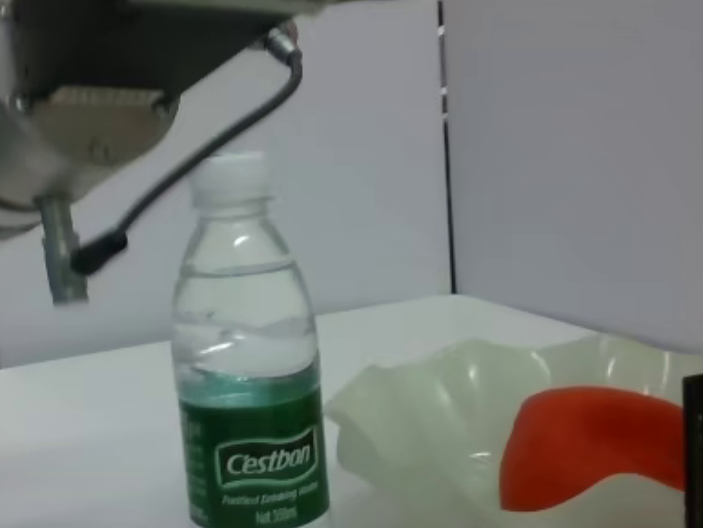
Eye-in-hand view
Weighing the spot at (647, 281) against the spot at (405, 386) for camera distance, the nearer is the spot at (405, 386).
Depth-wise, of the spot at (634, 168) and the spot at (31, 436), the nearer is the spot at (31, 436).
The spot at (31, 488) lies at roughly 58 cm from the camera.
